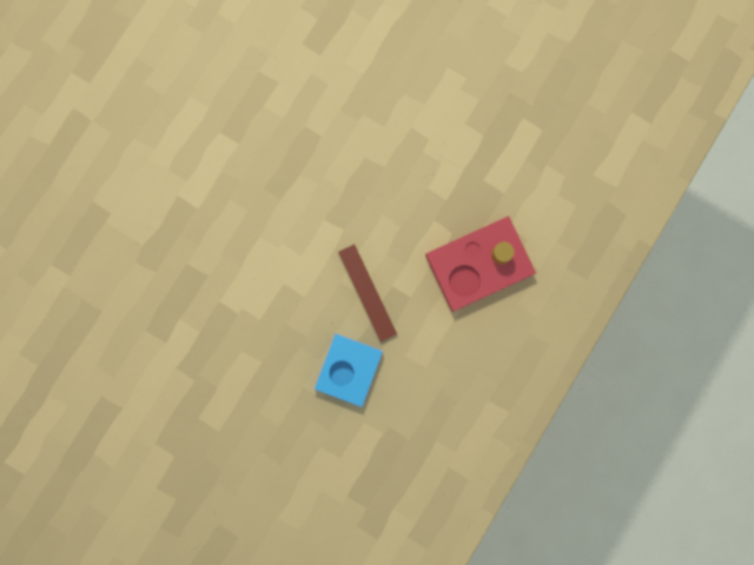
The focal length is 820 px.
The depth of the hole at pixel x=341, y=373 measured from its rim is 1.5 cm.
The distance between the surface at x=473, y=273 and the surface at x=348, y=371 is 18.1 cm.
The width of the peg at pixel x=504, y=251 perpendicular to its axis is 2.2 cm.
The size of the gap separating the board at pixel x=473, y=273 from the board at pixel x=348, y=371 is 9.1 cm.
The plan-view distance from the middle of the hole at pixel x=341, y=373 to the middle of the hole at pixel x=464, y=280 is 17.3 cm.
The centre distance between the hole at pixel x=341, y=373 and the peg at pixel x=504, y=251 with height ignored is 22.4 cm.
